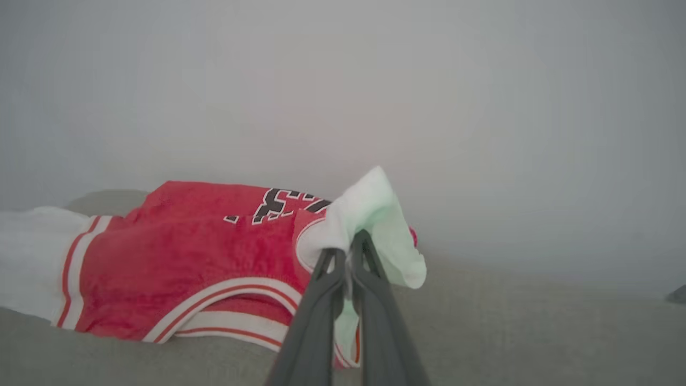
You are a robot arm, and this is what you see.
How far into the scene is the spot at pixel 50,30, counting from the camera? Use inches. Looks like 13.7 inches.
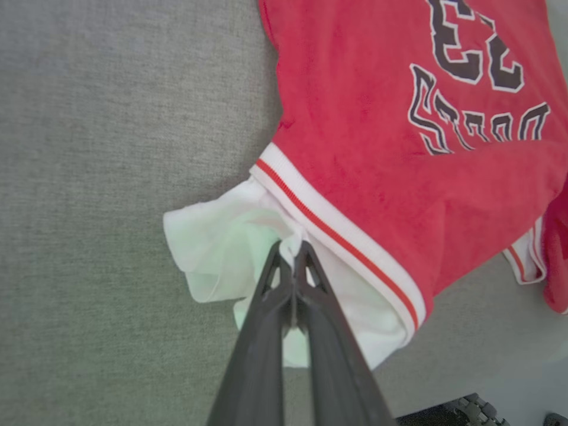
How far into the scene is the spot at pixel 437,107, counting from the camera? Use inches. Looks like 7.1 inches.
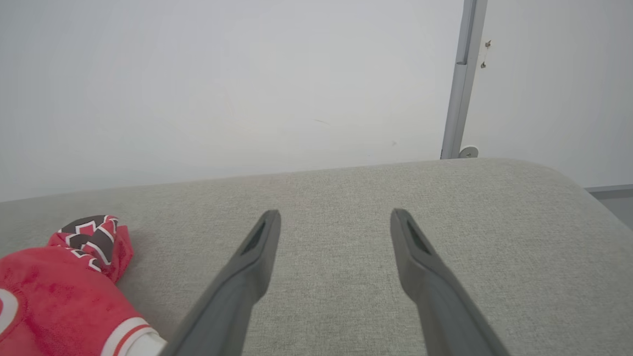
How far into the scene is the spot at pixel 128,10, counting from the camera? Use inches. Looks like 17.4 inches.
